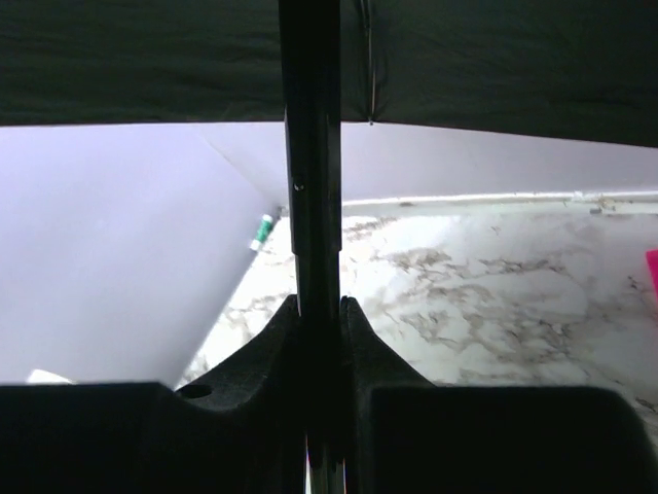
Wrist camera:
Q: Depth to point (x=657, y=167), please.
A: about 17.6 inches
Q: Of point (x=133, y=161) and point (x=394, y=271), which one is farther from the camera?
A: point (x=133, y=161)
Q: Hey, which is nearer the camera, point (x=175, y=240) or point (x=372, y=293)?
A: point (x=372, y=293)
Q: What's the as-the-crow-flies distance from point (x=133, y=161) to point (x=657, y=167)?
A: about 30.3 inches
Q: What's the 3D distance point (x=394, y=271) to point (x=372, y=293)?
A: about 1.7 inches
